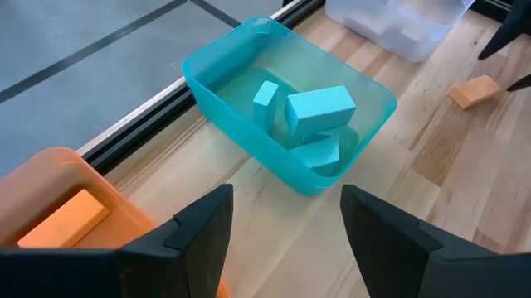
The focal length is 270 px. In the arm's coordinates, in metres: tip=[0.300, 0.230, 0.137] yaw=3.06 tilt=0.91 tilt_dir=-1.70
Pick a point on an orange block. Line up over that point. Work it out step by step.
Orange block: at (58, 233)
Going straight down, the gripper lands at: (269, 263)
Error right in the picture ≈ -0.174 m
Error up in the picture ≈ 0.018 m
Picture right, in the arm's axes = (cos(yaw), sin(yaw)) = (cos(3.06), sin(3.06)) = (-0.997, 0.082)
Picture up, in the arm's axes = (-sin(yaw), cos(yaw)) = (-0.082, -0.997)
Move = error right × picture right + error up × picture up = -0.174 × (-0.997, 0.082) + 0.018 × (-0.082, -0.997) = (0.172, -0.032) m
Goal = tip + move = (0.300, 0.230) + (0.172, -0.032) = (0.472, 0.198) m
Length of the move = √(0.172² + (-0.032)²) = 0.175 m
Lined up to begin with (within 0.02 m)? 0.175 ≥ 0.02, so no
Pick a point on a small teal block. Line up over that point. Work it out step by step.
Small teal block: at (319, 108)
Going straight down, the gripper lands at: (269, 263)
Error right in the picture ≈ 0.044 m
Error up in the picture ≈ 0.125 m
Picture right, in the arm's axes = (cos(yaw), sin(yaw)) = (cos(3.06), sin(3.06)) = (-0.997, 0.082)
Picture up, in the arm's axes = (-sin(yaw), cos(yaw)) = (-0.082, -0.997)
Move = error right × picture right + error up × picture up = 0.044 × (-0.997, 0.082) + 0.125 × (-0.082, -0.997) = (-0.054, -0.121) m
Goal = tip + move = (0.300, 0.230) + (-0.054, -0.121) = (0.246, 0.109) m
Length of the move = √((-0.054)² + (-0.121)²) = 0.133 m
Lined up to begin with (within 0.02 m)? 0.133 ≥ 0.02, so no
